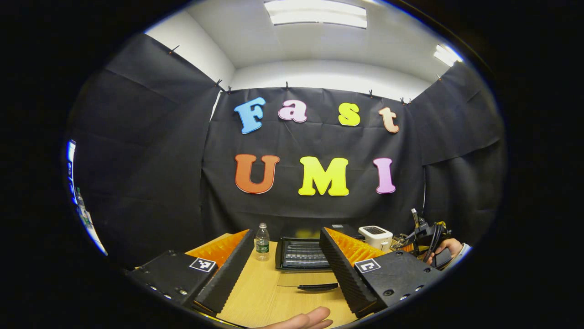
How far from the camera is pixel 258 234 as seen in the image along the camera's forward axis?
52.8cm

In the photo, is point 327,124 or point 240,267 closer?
point 240,267

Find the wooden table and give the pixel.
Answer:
[255,297]

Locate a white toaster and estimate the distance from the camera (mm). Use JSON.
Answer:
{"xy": [375, 235], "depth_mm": 487}

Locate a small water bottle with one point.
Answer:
(262, 241)

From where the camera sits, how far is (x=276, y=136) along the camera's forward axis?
100.3 centimetres

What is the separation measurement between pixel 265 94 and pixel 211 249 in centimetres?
125.3

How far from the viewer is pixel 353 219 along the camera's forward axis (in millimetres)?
820

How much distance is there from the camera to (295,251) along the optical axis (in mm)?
570

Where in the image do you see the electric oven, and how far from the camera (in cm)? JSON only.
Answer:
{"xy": [303, 252], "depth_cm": 55.6}

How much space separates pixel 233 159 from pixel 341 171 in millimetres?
741

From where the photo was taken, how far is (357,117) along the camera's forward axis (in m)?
1.02

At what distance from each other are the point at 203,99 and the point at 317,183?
109.4cm

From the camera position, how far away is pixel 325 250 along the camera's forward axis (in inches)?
4.51

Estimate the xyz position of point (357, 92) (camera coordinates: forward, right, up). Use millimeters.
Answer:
(1060, 608, 762)

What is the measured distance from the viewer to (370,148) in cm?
94.2

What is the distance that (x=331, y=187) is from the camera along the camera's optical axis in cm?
90.7

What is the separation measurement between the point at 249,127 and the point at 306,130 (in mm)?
419

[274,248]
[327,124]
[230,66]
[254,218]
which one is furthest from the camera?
[230,66]

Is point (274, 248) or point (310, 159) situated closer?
point (274, 248)

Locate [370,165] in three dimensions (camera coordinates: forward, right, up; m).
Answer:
(0.911, 0.562, 0.013)
